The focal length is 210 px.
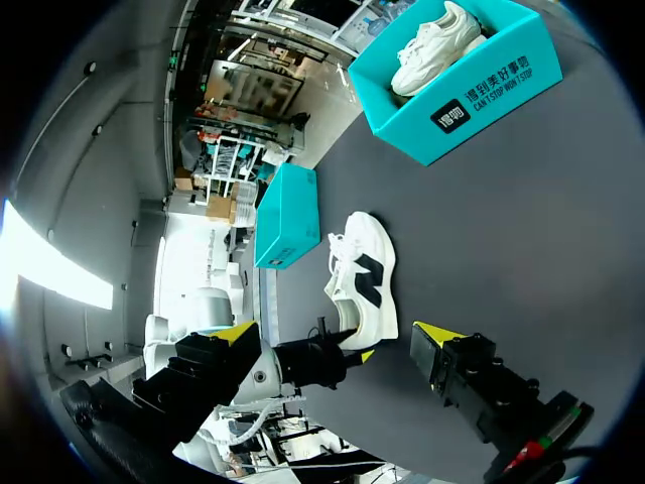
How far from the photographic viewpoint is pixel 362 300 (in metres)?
0.37

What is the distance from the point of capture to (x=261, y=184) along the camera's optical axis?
5.847 ft

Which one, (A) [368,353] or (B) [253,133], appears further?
(B) [253,133]

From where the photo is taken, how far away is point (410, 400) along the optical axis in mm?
321

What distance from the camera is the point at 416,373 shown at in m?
0.33

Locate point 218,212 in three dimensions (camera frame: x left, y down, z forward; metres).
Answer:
(1.642, -0.501, 2.588)

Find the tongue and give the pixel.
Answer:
(332, 287)

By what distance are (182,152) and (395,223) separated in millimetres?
3664

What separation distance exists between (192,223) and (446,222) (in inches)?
205.68

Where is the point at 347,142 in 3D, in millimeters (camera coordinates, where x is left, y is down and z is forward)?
(-34, -337, 617)

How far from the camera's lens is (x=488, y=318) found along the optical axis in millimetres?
241

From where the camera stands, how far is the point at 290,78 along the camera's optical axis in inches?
149.13

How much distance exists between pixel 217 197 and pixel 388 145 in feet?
9.44

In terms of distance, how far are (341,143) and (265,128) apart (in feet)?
9.84

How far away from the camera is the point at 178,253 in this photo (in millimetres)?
3788

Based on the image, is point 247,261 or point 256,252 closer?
point 256,252

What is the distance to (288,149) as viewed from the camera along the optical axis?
10.284 feet

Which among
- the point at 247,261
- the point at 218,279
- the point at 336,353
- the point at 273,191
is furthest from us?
the point at 218,279
